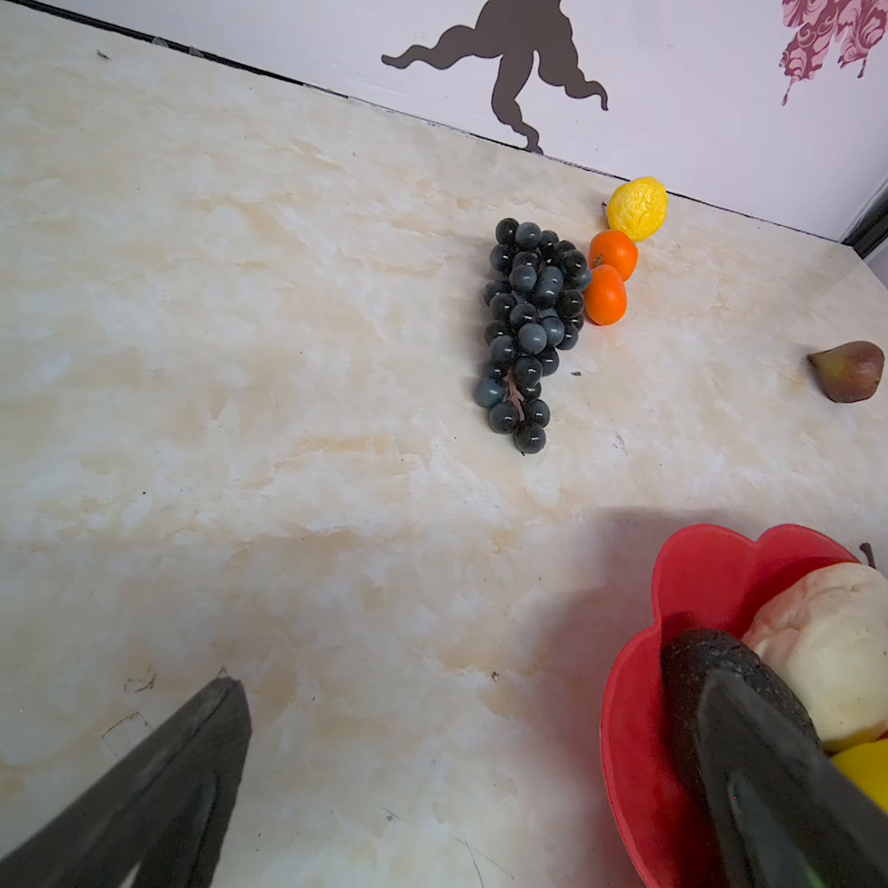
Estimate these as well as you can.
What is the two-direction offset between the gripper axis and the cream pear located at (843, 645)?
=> It's 17.1 cm right and 9.7 cm down in the gripper's frame.
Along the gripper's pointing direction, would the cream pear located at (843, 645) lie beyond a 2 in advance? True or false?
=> True
